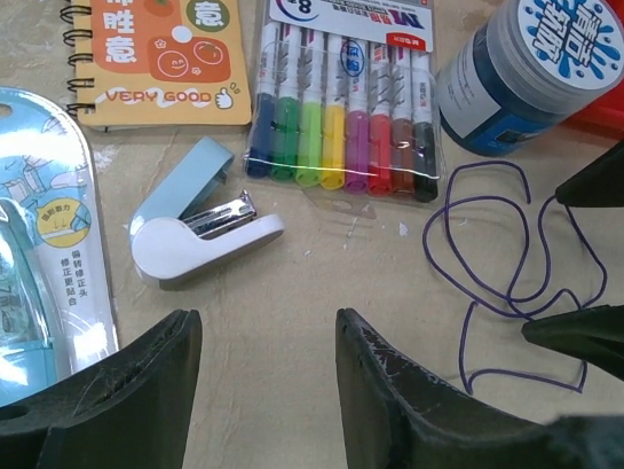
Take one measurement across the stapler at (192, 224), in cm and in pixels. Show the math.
True size ≈ 4.3 cm
Endpoints: (161, 182), (221, 263)
Apparent size = √((221 - 161)² + (263 - 182)²) = 101 px
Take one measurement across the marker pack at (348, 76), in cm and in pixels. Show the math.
True size ≈ 9.8 cm
Endpoints: (254, 69), (432, 84)
Apparent size = √((432 - 254)² + (84 - 69)²) = 179 px
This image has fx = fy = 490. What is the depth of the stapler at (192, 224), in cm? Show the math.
Distance = focal length · true size / apparent size = 490 · 4.3 / 101 = 20.9 cm
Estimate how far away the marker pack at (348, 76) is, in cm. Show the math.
Distance = focal length · true size / apparent size = 490 · 9.8 / 179 = 26.8 cm
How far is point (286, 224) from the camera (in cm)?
24.1
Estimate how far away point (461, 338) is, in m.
0.248
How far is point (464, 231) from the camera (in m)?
0.264
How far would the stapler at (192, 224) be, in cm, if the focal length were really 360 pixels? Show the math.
Distance = focal length · true size / apparent size = 360 · 4.3 / 101 = 15.3 cm
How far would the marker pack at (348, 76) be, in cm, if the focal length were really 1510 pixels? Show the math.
Distance = focal length · true size / apparent size = 1510 · 9.8 / 179 = 82.7 cm
